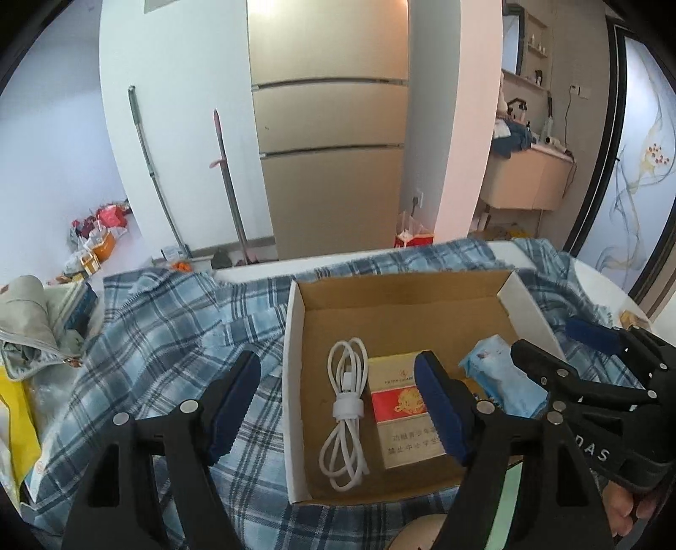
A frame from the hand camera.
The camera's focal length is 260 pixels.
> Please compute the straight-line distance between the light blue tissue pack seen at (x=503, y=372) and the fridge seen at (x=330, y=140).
847 millimeters
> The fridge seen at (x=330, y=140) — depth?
778 millimeters
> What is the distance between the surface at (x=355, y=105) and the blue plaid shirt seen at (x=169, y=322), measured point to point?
820 millimeters
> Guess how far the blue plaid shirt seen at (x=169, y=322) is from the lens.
227 millimeters
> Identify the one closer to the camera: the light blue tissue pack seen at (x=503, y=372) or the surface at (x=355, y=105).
The light blue tissue pack seen at (x=503, y=372)
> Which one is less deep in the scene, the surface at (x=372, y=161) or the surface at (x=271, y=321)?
The surface at (x=271, y=321)
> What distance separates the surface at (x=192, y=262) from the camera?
1495 millimeters
